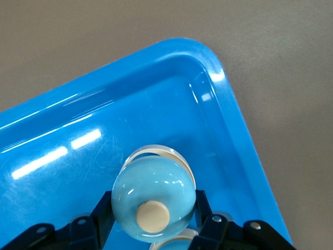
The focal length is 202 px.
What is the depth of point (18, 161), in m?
0.20
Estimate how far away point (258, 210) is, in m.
0.16
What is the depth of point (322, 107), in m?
0.18
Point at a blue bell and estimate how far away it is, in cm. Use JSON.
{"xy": [153, 199], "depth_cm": 12.0}
